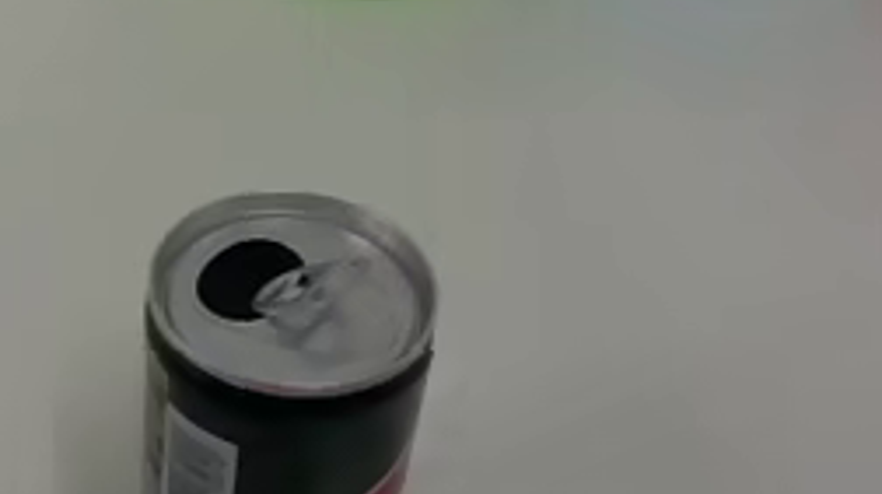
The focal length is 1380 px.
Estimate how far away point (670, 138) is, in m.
0.486
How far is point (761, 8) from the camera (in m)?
0.580
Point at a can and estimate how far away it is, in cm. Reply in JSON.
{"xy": [281, 380], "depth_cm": 23.3}
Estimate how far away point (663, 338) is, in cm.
39.6
